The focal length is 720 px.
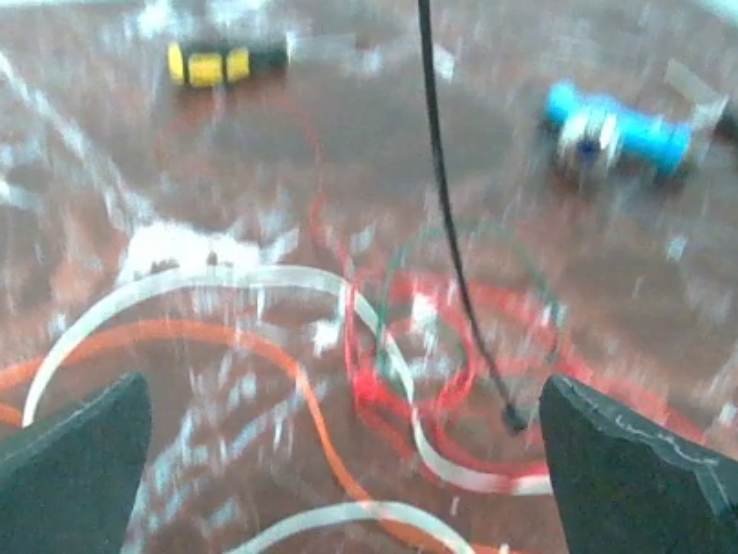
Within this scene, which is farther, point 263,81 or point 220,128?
point 263,81

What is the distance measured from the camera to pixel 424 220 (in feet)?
1.30

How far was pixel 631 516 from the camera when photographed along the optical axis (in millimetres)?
101

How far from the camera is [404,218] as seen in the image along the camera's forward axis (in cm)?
39.6

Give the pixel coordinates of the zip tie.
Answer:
(437, 138)

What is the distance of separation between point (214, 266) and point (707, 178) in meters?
0.34

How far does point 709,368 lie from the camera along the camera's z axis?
350mm

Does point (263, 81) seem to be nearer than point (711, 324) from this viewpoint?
No

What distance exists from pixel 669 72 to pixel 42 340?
527 millimetres

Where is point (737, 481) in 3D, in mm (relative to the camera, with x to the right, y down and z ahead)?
(44, 24, 85)

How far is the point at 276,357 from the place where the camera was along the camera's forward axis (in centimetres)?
31.0

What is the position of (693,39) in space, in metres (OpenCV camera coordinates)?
(0.294, -0.215, 0.660)

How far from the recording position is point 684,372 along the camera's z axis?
0.34 m

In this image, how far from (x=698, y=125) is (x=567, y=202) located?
0.17 meters

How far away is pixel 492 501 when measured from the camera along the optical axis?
10.83 inches

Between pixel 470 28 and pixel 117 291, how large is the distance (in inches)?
15.80

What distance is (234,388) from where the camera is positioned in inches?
11.56

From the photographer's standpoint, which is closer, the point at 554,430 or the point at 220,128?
the point at 554,430
